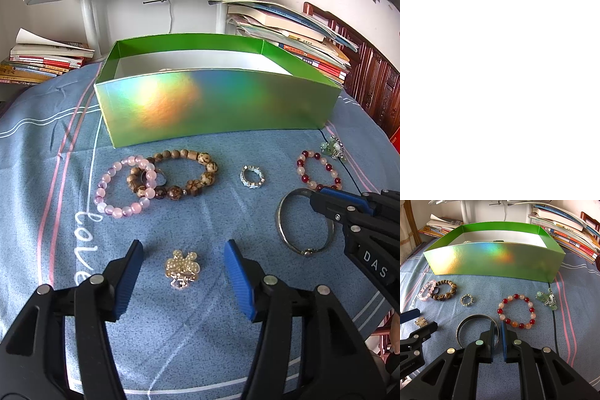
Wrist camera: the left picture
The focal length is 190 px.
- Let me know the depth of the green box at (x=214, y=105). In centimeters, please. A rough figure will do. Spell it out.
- sixteen centimetres
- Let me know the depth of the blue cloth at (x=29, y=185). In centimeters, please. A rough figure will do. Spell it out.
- fourteen centimetres
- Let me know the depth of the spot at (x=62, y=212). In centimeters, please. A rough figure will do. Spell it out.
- thirteen centimetres
